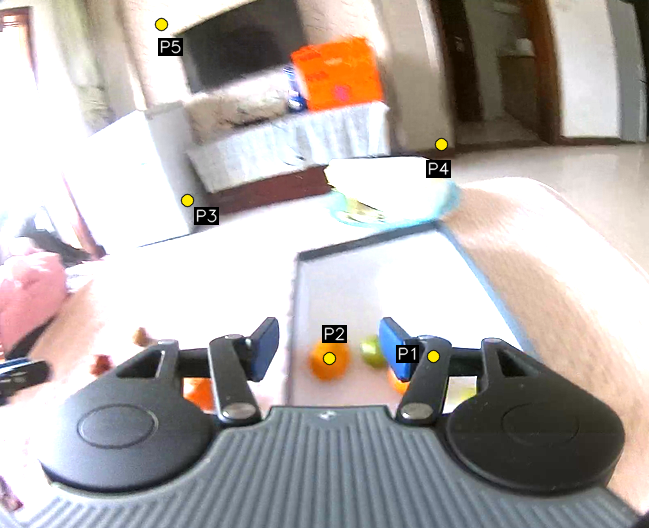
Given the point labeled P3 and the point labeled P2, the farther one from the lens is the point labeled P3.
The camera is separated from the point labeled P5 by 1.49 metres.
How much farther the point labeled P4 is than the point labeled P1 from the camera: 1.84 metres.
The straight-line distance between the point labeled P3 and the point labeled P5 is 1.46 metres.
